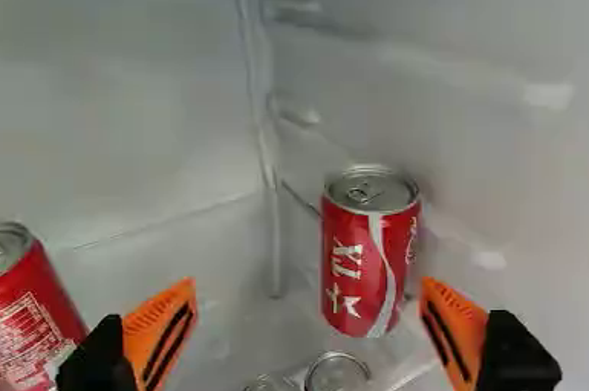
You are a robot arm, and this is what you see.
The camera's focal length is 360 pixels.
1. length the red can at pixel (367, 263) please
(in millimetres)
109 millimetres.
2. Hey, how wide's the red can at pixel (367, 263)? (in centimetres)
5.5 centimetres.
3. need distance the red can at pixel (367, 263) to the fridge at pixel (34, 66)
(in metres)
0.292 metres.
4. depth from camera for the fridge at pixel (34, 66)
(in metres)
0.277 metres.
